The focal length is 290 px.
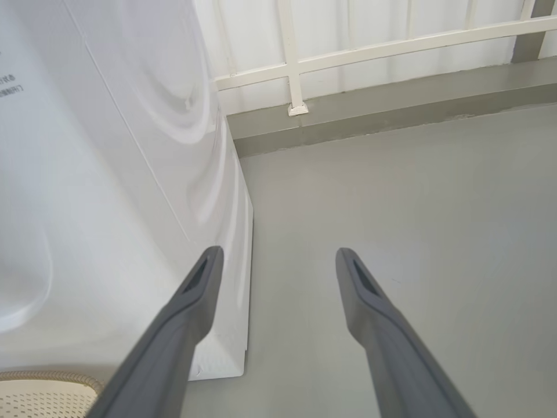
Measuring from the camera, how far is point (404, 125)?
986 mm

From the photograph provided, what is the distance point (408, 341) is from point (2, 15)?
227 millimetres

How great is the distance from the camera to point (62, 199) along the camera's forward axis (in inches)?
8.00

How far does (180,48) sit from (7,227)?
0.29 meters

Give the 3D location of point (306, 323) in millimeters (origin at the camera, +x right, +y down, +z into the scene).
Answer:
(50, 199, 494)

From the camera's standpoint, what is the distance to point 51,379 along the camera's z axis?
34.9cm

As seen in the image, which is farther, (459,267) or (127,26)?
(459,267)

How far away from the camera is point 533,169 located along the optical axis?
27.58 inches

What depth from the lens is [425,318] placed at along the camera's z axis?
46.4 centimetres

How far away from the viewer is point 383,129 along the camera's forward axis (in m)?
0.99

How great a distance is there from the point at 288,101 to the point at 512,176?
69.8 centimetres

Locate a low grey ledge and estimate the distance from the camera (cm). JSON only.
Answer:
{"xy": [421, 98], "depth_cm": 97.0}

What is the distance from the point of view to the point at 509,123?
894mm

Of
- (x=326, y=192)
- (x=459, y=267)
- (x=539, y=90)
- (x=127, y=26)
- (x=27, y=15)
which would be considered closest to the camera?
(x=27, y=15)

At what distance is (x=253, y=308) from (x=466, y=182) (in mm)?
606

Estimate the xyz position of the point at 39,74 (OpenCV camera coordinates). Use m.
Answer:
(-0.136, -0.076, 0.151)

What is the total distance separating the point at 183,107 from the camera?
0.35m

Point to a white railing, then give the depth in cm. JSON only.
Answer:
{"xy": [421, 40], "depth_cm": 87.7}

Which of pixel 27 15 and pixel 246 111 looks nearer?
pixel 27 15
